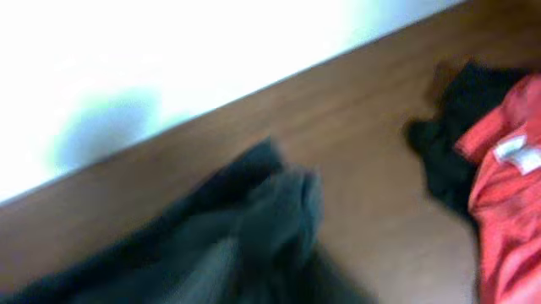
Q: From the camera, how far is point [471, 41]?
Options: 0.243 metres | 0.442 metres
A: 0.442 metres
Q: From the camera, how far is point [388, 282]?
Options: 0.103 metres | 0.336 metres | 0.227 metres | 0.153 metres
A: 0.336 metres
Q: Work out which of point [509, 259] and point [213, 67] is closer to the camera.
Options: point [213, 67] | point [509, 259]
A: point [509, 259]
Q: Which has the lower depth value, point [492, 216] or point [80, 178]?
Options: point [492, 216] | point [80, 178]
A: point [492, 216]
